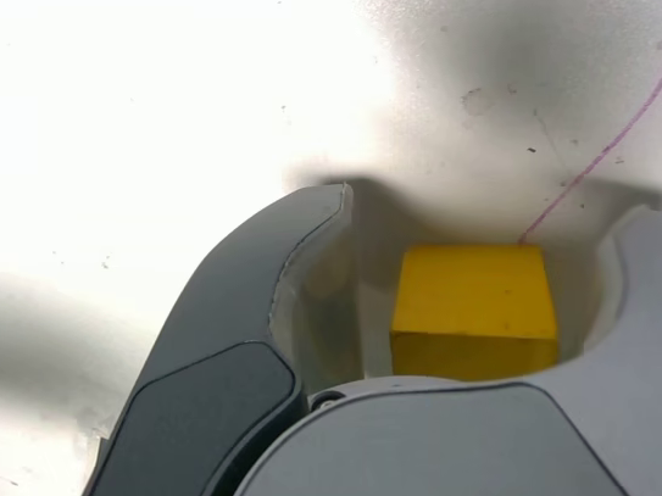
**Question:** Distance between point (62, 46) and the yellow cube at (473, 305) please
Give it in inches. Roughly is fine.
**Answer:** 5 inches

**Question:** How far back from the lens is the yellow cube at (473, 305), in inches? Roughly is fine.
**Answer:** 5 inches

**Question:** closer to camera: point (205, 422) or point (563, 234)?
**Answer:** Point (205, 422)

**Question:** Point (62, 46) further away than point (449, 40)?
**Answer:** Yes

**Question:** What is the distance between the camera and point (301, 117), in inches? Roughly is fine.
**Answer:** 5 inches

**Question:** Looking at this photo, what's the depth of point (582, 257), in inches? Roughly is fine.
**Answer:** 5 inches

